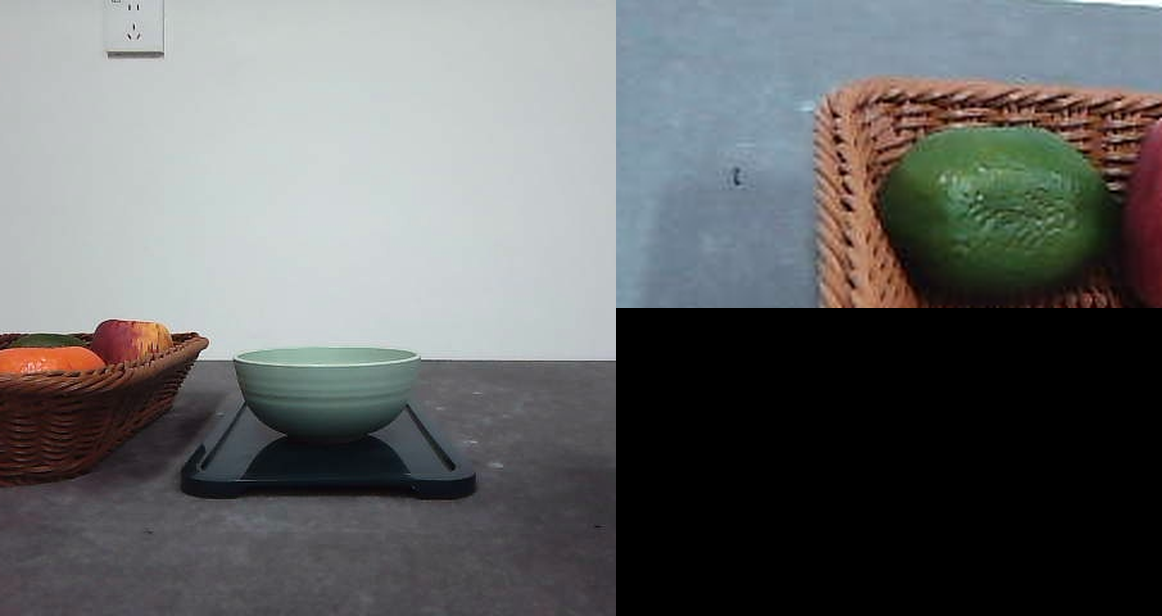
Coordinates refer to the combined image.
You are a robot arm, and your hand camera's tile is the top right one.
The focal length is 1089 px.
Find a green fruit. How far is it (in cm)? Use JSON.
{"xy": [999, 210], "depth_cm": 34.7}
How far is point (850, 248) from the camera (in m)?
0.293
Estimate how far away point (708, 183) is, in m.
0.448
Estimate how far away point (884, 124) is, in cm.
39.3
